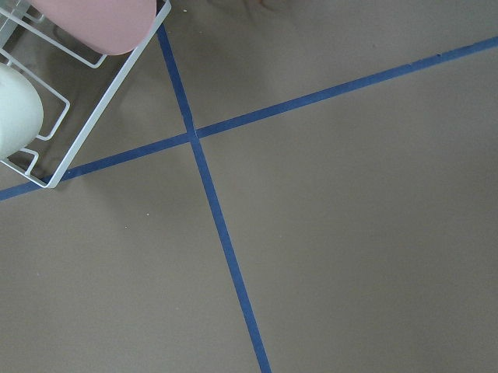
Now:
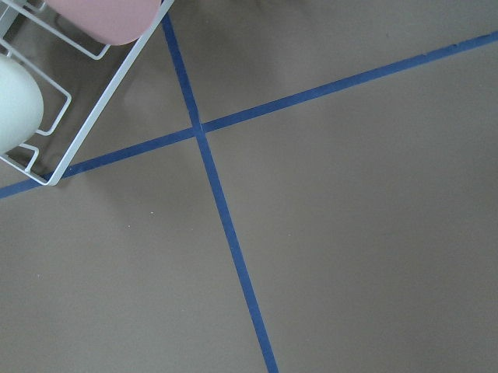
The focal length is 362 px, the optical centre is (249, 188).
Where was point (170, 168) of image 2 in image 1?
[165, 172]
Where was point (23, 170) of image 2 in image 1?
[23, 173]
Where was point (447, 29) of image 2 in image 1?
[430, 39]
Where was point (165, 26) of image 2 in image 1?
[160, 36]
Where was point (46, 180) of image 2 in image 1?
[45, 183]
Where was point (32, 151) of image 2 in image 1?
[32, 155]
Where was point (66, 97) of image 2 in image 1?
[65, 104]
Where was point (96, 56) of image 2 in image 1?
[94, 65]
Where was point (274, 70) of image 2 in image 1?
[265, 78]
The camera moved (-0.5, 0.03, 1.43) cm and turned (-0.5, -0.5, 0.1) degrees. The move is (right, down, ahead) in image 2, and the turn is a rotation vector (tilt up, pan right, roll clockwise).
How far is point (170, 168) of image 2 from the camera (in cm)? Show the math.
Match in image 1: (165, 172)
Lens distortion: small
Without the rotation = (165, 172) rotated by (0.5, 0.5, -0.1) degrees = (168, 169)
Parallax in x = 168 − 170 = -2 px, too small to triangulate
Estimated depth ≈ 35.5 cm
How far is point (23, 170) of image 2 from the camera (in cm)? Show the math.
Match in image 1: (23, 173)
Lens distortion: small
Without the rotation = (23, 173) rotated by (0.5, 0.5, -0.1) degrees = (27, 170)
Parallax in x = 27 − 23 = 4 px, too small to triangulate
Estimated depth ≈ 34.7 cm
